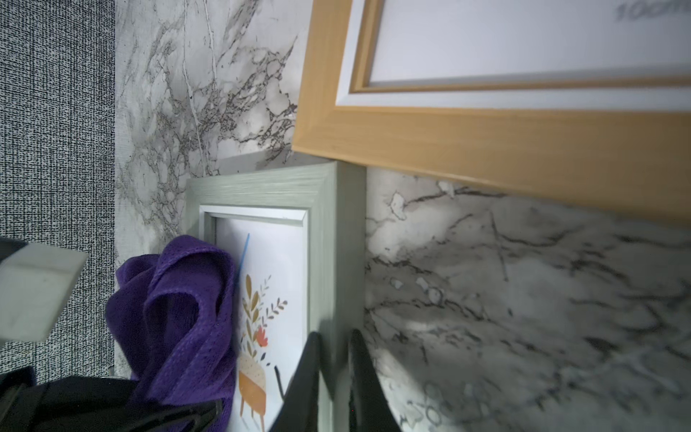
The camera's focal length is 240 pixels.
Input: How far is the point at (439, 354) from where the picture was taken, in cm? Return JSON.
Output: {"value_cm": 7.9}
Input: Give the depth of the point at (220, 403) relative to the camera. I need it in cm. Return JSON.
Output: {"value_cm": 15.6}
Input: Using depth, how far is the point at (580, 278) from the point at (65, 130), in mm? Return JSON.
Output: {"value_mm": 680}
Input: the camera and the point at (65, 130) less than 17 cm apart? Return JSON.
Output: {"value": false}
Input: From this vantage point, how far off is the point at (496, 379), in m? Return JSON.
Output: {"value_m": 0.070}
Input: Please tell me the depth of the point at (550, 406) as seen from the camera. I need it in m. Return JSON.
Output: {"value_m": 0.062}
